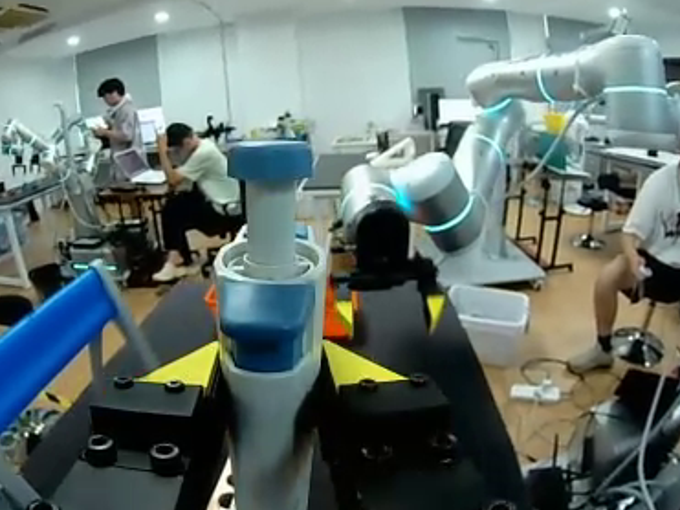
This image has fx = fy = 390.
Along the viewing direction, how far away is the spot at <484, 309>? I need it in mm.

Roughly 1920 mm.

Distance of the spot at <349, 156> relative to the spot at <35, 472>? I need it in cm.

Looks like 293.5 cm.

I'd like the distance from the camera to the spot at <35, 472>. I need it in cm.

About 36.6 cm from the camera.

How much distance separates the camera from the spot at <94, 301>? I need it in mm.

The depth is 405 mm.

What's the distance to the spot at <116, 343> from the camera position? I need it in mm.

Roughly 1924 mm.

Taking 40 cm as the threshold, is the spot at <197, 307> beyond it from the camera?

Yes

